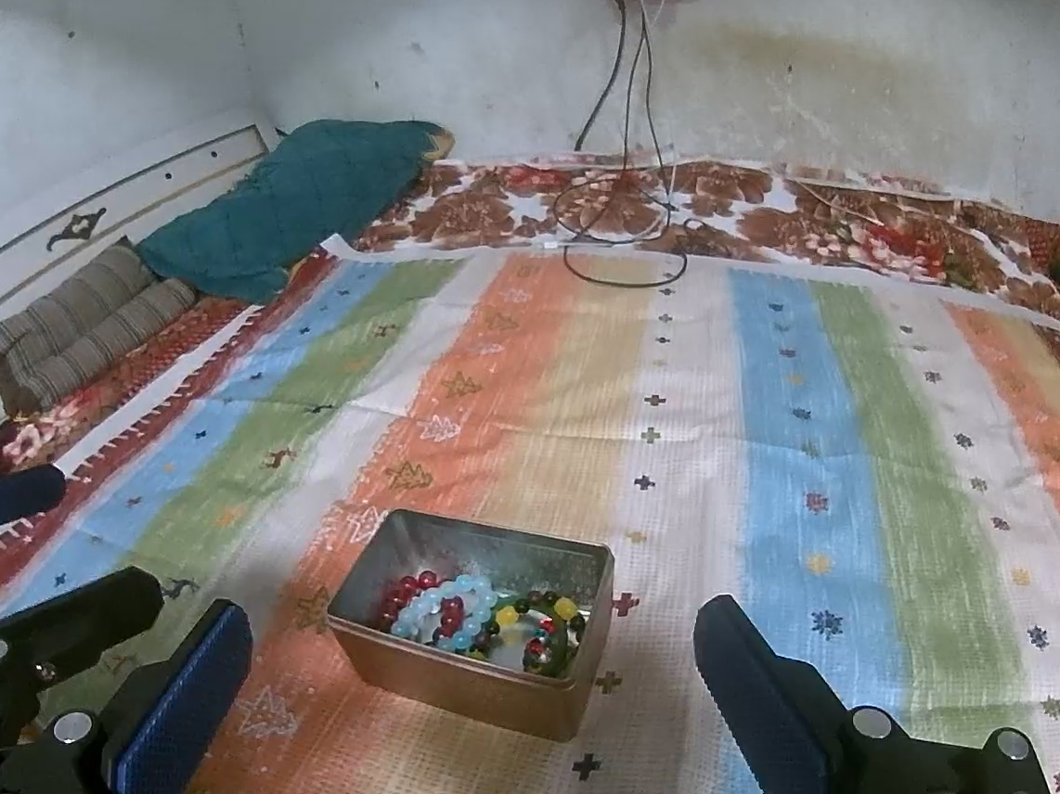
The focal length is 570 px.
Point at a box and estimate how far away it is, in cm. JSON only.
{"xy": [408, 544], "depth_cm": 36.9}
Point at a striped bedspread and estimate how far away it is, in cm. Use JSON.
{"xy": [929, 497], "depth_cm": 36.2}
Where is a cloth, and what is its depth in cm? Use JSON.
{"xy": [331, 175], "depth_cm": 95.3}
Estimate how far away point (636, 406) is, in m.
0.506
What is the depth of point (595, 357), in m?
0.576
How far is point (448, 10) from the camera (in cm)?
90.3
